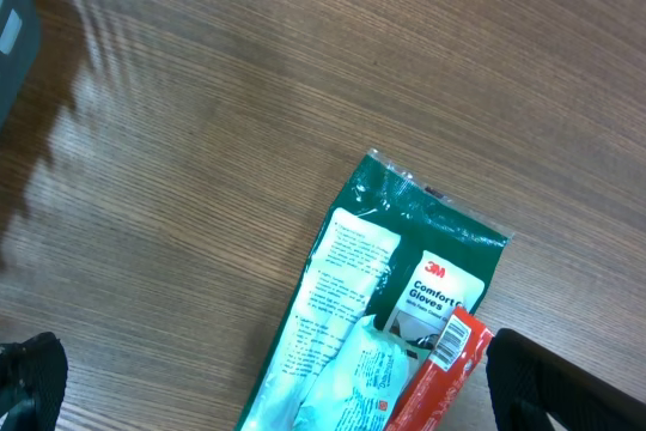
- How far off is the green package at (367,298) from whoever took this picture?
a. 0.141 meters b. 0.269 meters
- b
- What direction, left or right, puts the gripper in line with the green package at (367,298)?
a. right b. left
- a
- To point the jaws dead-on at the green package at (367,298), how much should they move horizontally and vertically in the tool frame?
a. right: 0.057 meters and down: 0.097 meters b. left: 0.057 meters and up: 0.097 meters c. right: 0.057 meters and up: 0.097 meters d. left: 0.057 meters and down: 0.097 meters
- a
